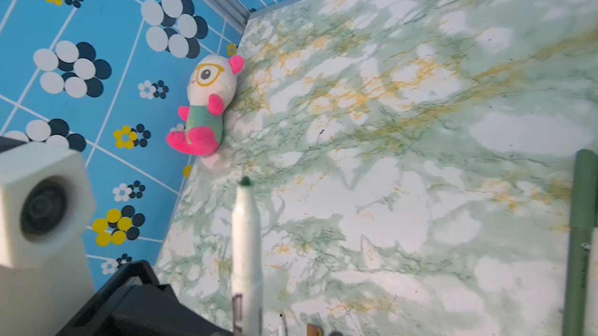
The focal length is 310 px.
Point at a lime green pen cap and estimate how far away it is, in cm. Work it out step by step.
Pixel: (587, 194)
Edge pixels: (584, 228), (592, 151)
Apparent size = √((592 - 584)² + (228 - 151)²) = 77 px
Physical size ≈ 5.5 cm
Distance from the camera = focal length · physical size / apparent size = 310 · 5.5 / 77 = 22.1 cm
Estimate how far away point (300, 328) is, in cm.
36.4
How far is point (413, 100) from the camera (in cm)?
36.3
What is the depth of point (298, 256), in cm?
40.0
